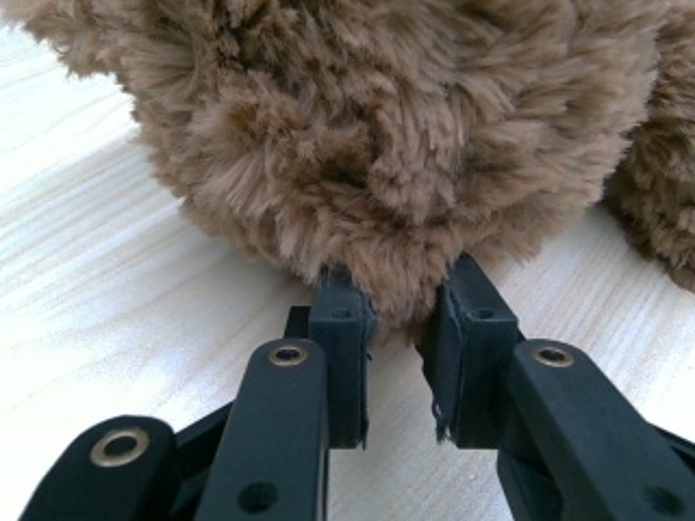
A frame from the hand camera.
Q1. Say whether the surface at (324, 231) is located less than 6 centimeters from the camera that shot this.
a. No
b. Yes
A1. a

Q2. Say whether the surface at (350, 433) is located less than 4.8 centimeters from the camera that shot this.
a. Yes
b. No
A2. b

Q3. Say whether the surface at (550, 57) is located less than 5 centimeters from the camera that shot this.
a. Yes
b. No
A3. b

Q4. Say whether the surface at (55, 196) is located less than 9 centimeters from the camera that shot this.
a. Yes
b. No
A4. b

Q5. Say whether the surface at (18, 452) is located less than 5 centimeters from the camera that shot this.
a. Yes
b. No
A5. b

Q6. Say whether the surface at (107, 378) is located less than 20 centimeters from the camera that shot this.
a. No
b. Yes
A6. b

